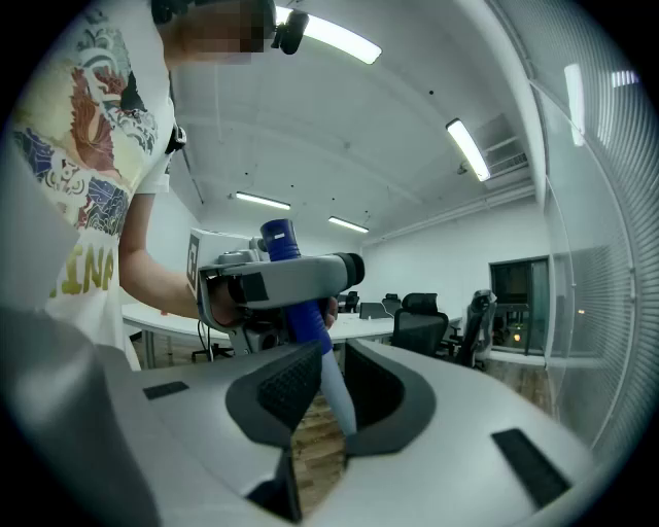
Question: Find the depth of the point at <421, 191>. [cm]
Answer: 345.6 cm.

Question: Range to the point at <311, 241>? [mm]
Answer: 5357 mm.

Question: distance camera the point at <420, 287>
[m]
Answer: 3.853 m.

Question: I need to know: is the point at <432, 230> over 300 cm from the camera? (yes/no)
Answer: Yes.

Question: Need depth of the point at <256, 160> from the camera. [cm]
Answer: 293.2 cm.

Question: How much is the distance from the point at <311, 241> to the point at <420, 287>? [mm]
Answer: 3751 mm.

